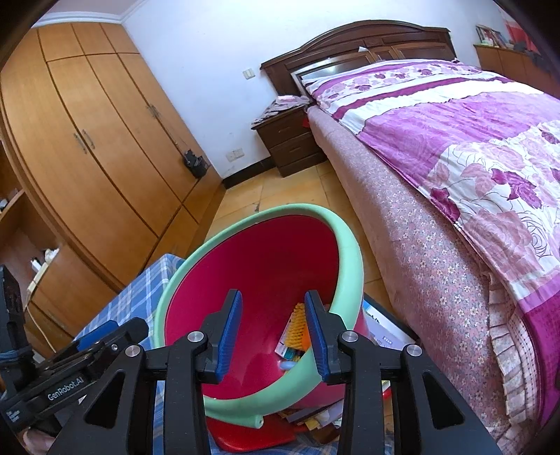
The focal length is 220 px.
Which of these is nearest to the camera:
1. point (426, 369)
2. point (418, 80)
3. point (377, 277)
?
point (426, 369)

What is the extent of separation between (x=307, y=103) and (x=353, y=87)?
1.355 feet

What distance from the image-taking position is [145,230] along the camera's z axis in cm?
108.2

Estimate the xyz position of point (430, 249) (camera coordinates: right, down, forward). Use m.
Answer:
(0.235, 0.015, 0.267)

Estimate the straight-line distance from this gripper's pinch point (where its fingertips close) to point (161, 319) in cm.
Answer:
18.2

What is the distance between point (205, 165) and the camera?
1.764m

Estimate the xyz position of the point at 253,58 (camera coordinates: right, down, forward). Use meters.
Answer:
(-0.187, -1.587, 1.398)

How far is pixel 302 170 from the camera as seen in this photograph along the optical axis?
1.754m

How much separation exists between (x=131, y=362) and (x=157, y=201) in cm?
140.5

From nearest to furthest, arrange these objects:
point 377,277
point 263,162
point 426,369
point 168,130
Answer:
point 426,369
point 377,277
point 168,130
point 263,162

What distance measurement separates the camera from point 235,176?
216.5 cm

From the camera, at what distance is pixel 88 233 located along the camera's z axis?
0.724m

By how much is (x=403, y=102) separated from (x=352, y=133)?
28.7cm

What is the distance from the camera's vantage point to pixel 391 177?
1.382 feet

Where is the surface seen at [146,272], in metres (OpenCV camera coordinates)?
(-0.289, 0.073, 0.422)

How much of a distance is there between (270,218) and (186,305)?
0.545 feet

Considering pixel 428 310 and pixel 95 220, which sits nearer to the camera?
pixel 428 310

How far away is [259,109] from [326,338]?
6.769ft

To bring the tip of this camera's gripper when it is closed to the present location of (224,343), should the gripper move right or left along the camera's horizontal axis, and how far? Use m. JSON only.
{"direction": "left", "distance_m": 0.021}

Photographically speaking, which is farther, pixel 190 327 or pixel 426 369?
pixel 190 327

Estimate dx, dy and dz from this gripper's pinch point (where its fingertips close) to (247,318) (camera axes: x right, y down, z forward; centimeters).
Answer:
(-4.9, 9.9, 22.5)

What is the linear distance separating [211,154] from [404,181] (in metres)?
2.016

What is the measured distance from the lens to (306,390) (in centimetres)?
11.6

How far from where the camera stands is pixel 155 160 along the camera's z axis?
4.225ft

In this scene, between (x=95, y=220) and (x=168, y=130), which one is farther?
(x=168, y=130)

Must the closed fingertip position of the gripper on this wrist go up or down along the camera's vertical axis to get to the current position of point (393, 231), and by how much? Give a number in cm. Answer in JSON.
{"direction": "up", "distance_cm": 5.2}

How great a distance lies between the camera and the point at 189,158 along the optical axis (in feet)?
5.412
